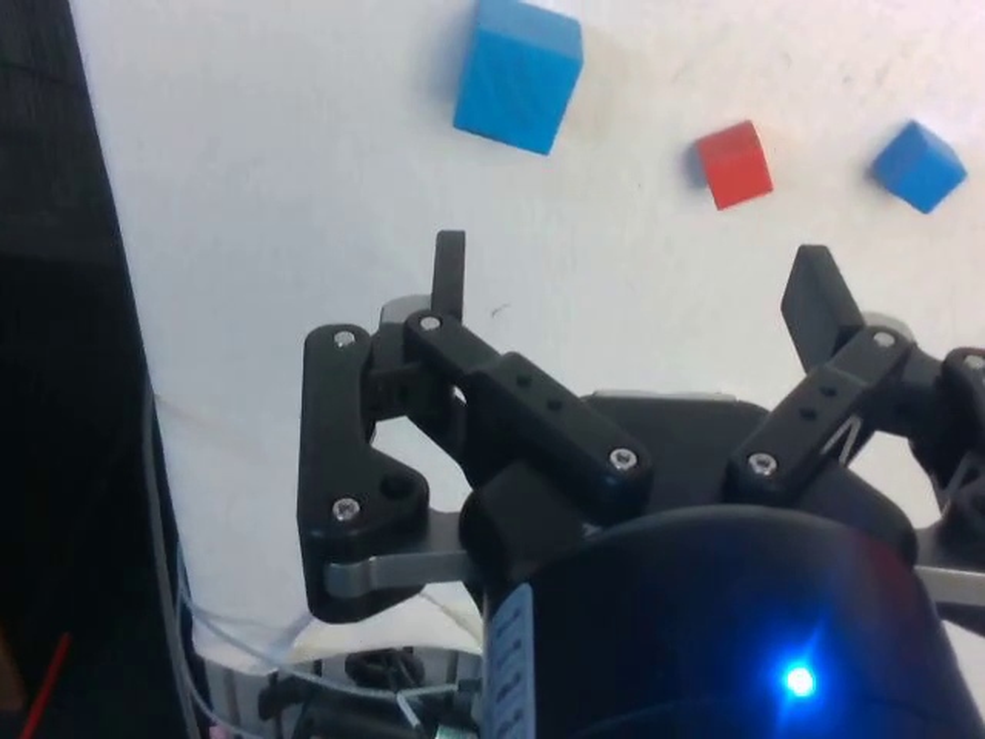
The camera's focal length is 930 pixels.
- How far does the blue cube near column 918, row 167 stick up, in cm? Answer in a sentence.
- Its top is 3.0 centimetres up.
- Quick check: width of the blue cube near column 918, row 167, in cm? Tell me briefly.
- The blue cube near column 918, row 167: about 3.9 centimetres.
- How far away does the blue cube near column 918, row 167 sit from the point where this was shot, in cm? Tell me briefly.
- Estimated at 47.1 centimetres.
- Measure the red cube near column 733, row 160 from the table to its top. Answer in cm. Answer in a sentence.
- It stands 2.9 centimetres high.
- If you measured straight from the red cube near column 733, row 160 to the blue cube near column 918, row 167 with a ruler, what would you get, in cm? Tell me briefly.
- Roughly 9.1 centimetres.
